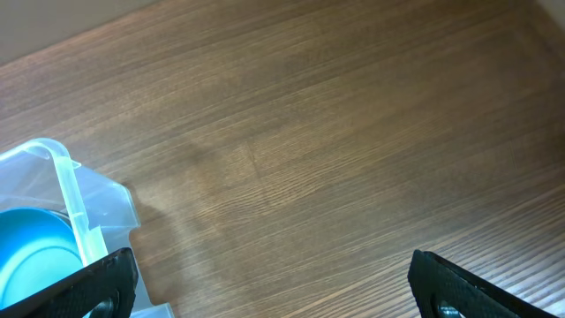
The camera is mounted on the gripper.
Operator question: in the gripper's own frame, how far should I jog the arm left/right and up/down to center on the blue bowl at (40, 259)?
Left: 28.7 cm, then down: 17.9 cm
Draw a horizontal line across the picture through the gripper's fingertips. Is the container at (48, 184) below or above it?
Above
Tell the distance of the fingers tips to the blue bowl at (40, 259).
38.5 cm
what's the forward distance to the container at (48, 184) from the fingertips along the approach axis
19.9 cm
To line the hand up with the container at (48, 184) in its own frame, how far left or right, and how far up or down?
Left: 25.7 cm, then down: 8.5 cm
